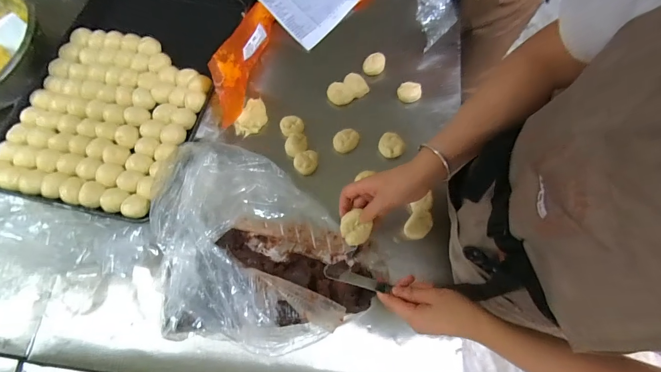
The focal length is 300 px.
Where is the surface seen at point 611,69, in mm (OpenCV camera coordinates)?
(213, -88, 231)

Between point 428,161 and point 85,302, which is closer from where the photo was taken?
point 428,161

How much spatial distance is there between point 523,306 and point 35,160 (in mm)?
920

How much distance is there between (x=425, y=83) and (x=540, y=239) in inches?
21.24

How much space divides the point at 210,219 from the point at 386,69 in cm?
53.4

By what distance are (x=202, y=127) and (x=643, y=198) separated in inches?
27.30

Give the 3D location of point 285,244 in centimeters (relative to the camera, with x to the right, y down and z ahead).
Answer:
(-9.1, 11.8, 61.2)

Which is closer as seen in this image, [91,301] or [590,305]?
[590,305]

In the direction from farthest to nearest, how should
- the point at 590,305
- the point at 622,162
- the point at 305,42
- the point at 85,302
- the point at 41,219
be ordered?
1. the point at 305,42
2. the point at 85,302
3. the point at 41,219
4. the point at 590,305
5. the point at 622,162

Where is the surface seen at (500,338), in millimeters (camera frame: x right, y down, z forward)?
(212, 190, 379)

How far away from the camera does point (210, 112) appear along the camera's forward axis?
2.242 feet

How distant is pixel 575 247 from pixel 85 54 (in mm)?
977

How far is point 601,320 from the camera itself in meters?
0.25

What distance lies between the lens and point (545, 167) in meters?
0.28

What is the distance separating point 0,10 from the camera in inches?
29.69

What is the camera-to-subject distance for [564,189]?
256 mm

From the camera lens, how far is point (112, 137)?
65.1cm

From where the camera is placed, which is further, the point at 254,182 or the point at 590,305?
the point at 254,182

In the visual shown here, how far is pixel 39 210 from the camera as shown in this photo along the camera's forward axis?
1.798 ft

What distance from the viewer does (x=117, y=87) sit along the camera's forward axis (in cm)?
68.8

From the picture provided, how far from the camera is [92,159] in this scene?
0.63 m

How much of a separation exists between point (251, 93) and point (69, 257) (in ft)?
1.72

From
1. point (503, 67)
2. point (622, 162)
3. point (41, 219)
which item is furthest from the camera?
point (41, 219)
